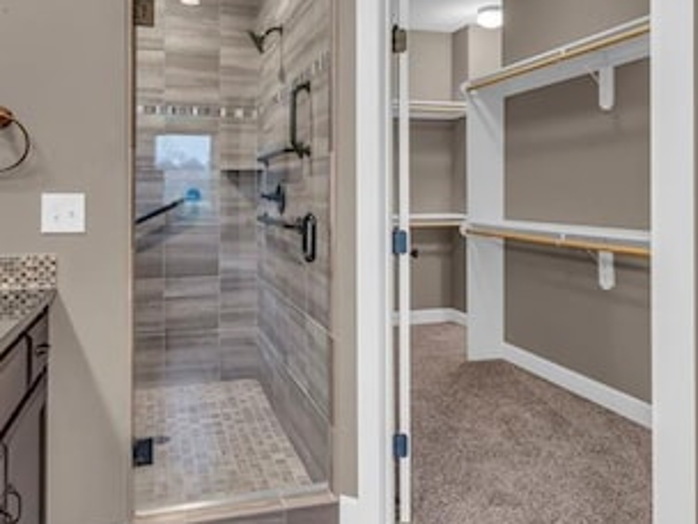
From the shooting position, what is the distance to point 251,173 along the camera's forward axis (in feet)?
10.3

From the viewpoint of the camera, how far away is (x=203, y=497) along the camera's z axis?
2.38 meters

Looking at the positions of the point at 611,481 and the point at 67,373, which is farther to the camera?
the point at 611,481

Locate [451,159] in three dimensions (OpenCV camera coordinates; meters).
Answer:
(0.90, -0.94, 5.61)

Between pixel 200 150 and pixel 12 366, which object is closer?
pixel 12 366

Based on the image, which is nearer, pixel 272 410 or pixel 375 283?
pixel 375 283

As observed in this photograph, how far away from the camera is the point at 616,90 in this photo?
3400mm

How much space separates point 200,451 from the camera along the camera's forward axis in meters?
2.78

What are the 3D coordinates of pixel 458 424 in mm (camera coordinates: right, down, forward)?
(557, 823, 3425)

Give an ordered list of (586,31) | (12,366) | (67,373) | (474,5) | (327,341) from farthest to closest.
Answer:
(474,5) → (586,31) → (327,341) → (67,373) → (12,366)

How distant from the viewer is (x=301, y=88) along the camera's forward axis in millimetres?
2674

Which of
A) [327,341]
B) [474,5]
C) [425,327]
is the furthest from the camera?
[425,327]

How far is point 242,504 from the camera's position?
7.69ft

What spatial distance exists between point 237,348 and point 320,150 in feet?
4.42

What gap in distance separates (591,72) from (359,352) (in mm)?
2223

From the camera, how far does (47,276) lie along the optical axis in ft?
6.61

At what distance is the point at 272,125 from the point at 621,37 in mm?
1692

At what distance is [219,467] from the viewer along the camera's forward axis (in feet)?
8.72

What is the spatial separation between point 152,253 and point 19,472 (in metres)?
1.24

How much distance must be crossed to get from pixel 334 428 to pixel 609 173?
2.16 metres

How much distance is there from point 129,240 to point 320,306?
2.68 feet

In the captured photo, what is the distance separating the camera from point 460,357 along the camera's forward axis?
4683 mm

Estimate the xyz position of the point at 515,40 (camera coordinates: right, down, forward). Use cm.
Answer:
(115, -155, 426)
